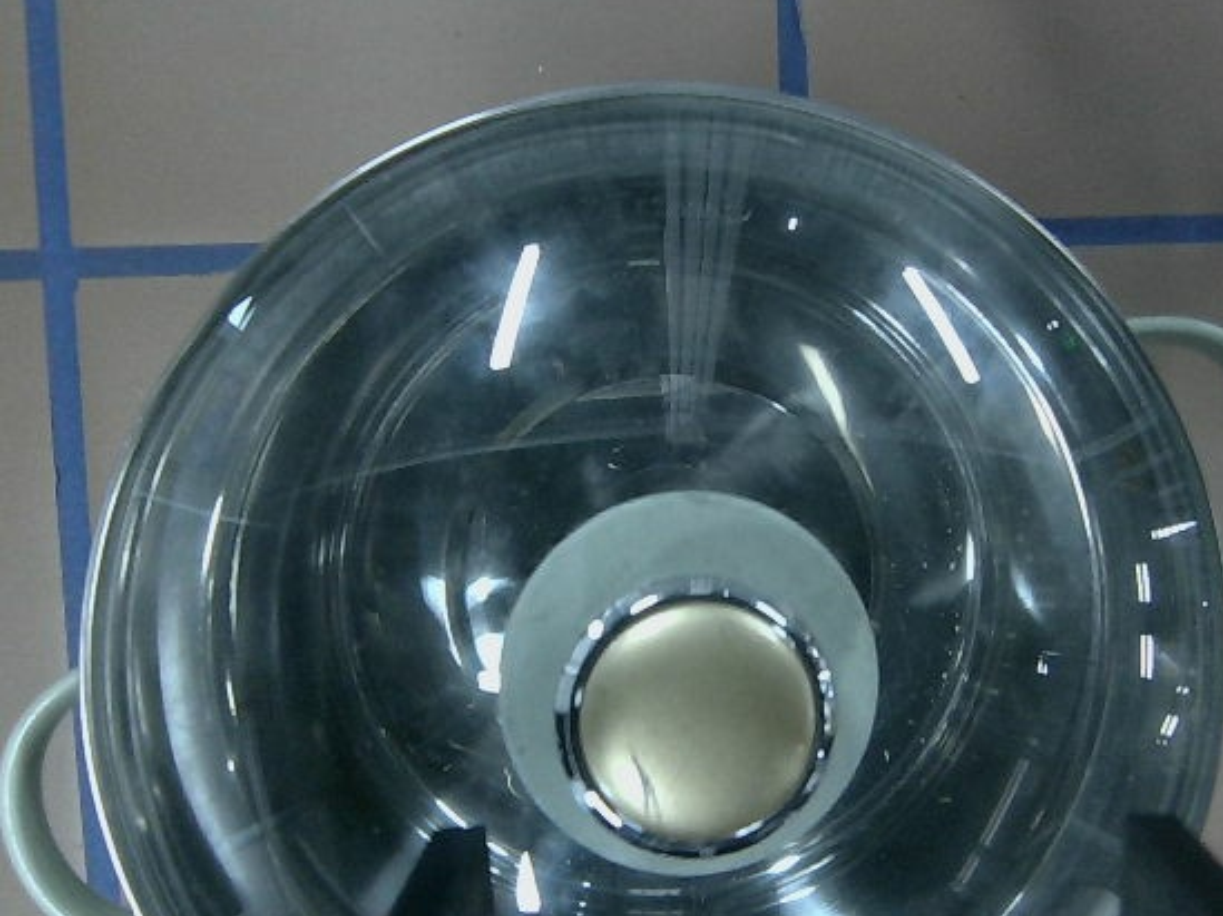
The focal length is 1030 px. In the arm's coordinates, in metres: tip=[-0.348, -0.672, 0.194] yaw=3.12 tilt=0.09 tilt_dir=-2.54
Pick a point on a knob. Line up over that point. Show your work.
Knob: pixel (696, 714)
Going straight down, the gripper lands at: (795, 834)
Error right in the image: about -0.015 m
Error up in the image: about 0.021 m
Image right, in the arm's axes = (cos(yaw), sin(yaw)) = (cos(3.12), sin(3.12)) = (-1.000, 0.022)
Image up, in the arm's axes = (-sin(yaw), cos(yaw)) = (-0.022, -1.000)
Move = error right * image right + error up * image up = -0.015 * (-1.000, 0.022) + 0.021 * (-0.022, -1.000) = (0.015, -0.021) m
Goal = tip + move = (-0.348, -0.672) + (0.015, -0.021) = (-0.333, -0.693) m
Distance to move = sqrt(0.015^2 + (-0.021)^2) = 0.026 m
Lined up already (within 0.02 m)? 0.026 >= 0.02, so no
